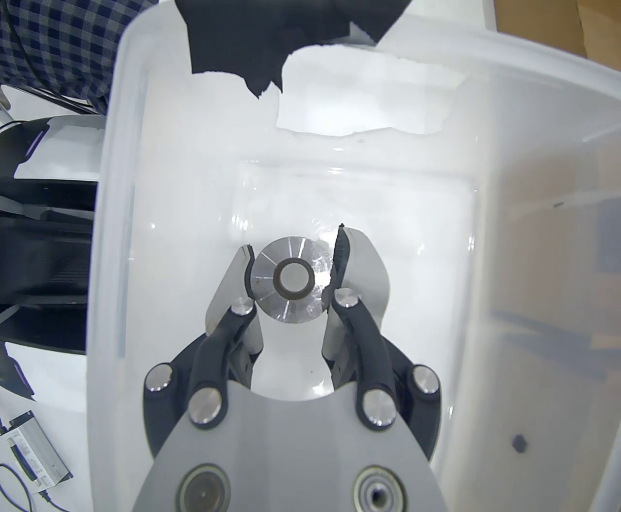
Input: I'd like the distance from the camera to pixel (325, 279). No need to be exact.
Output: 0.11 m
Input: I'd like the distance from the camera to pixel (513, 456). No need to be exact.
Output: 0.11 m
Input: I'd like the distance from the camera to pixel (380, 372). No need to be exact.
Output: 0.06 m
Input: I'd like the distance from the camera to pixel (278, 171). No need to be exact.
Output: 0.16 m
Input: I'd like the distance from the camera to pixel (442, 5). No need to be exact.
Output: 0.16 m
